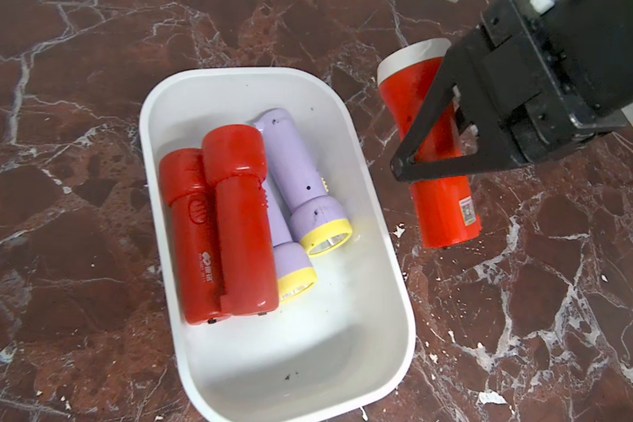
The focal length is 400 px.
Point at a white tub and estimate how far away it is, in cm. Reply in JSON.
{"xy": [278, 371], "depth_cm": 31.1}
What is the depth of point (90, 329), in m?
0.29
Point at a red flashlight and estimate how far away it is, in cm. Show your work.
Location: (234, 143)
Endpoints: (230, 125), (253, 314)
Size in the image = sqrt((253 - 230)^2 + (314 - 125)^2) = 190 px
Physical size: about 12.1 cm
Distance = focal length * physical size / size in the image = 400 * 12.1 / 190 = 25.5 cm
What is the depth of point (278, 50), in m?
0.42
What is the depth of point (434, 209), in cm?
25.0
